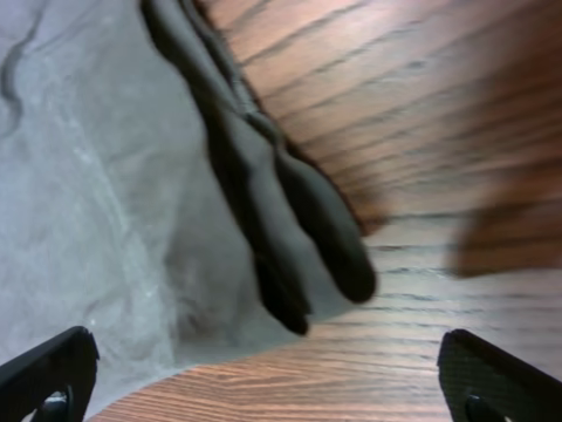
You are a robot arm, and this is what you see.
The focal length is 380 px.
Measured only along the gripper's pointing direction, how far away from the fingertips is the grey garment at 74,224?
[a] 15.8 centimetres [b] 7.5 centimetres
b
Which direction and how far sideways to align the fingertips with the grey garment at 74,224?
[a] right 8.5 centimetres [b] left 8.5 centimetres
b
